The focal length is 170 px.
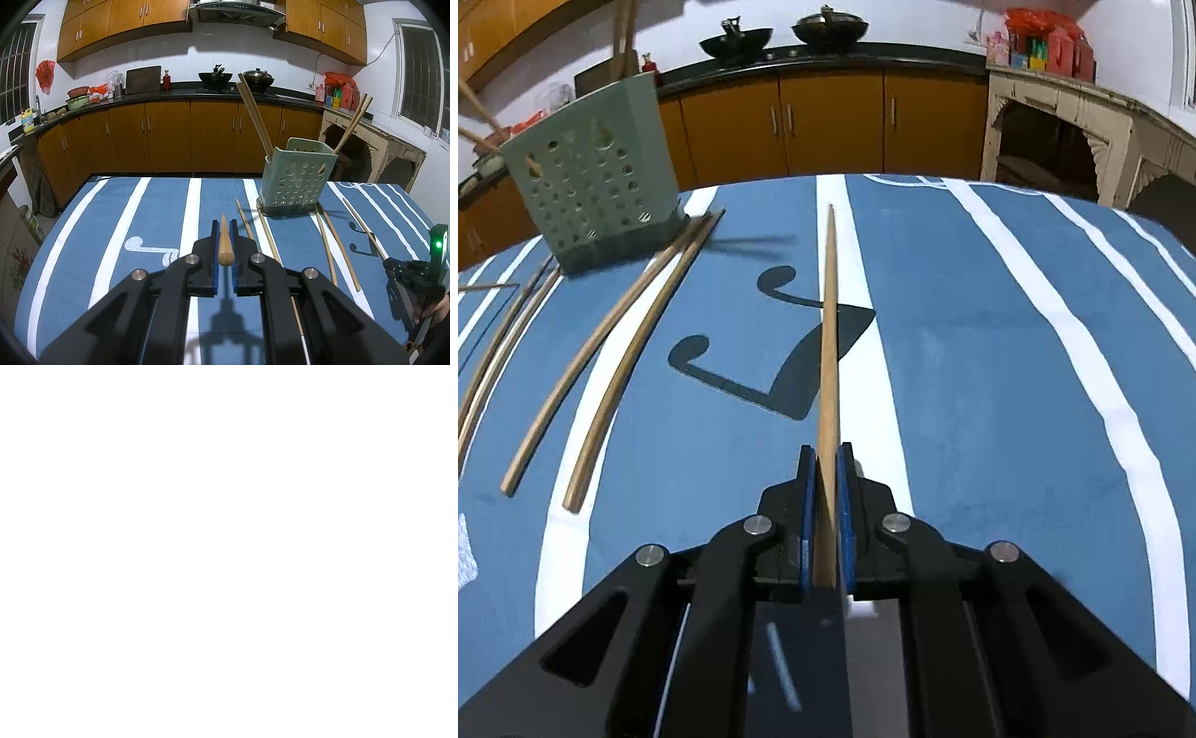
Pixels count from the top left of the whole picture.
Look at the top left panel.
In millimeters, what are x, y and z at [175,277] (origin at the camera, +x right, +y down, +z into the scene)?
(-20, 38, 61)

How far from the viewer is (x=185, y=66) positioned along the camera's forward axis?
1.511 meters

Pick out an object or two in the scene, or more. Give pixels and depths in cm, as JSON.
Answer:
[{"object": "green holder", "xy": [295, 183], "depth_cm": 29.8}, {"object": "worktop", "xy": [157, 213], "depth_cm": 32.2}]

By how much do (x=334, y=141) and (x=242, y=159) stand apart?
37.99 inches

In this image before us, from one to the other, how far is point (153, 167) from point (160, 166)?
73 millimetres

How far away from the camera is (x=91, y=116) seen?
3.822 ft

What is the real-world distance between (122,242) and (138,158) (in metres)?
1.409

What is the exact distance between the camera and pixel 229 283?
214 mm

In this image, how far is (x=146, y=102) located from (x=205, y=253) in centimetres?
145.9

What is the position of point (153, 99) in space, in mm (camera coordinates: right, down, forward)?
(-572, -673, 1194)

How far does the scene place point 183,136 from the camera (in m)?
1.400

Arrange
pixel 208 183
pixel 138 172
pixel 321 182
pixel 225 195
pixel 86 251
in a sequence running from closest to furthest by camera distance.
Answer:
pixel 86 251
pixel 321 182
pixel 225 195
pixel 208 183
pixel 138 172

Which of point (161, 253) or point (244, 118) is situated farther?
point (244, 118)

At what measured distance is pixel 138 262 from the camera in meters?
0.226

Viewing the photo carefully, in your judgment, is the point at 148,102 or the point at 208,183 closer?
the point at 208,183

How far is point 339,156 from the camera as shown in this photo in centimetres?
118.9

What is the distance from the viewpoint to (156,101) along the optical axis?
120.7 centimetres

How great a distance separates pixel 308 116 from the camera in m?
1.349
